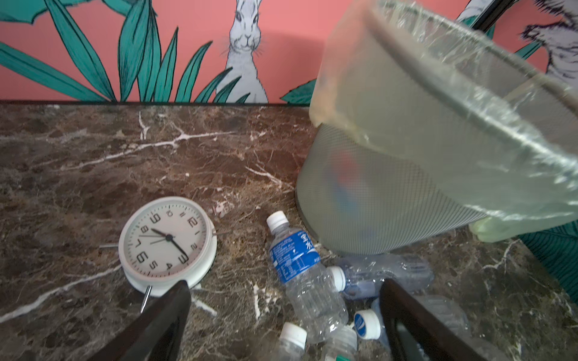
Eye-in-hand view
[request] If a crop box centered on the blue-labelled bottle at <297, 259> were slid until it was centered on the white round clock at <167, 241>, would it slide right or left?
a. left
b. right
[reply] a
[request] From the camera's perspective, should a hand pushing the white round clock at <167, 241> sideways toward the gripper start on its left or right side?
a. left
b. right
[reply] a
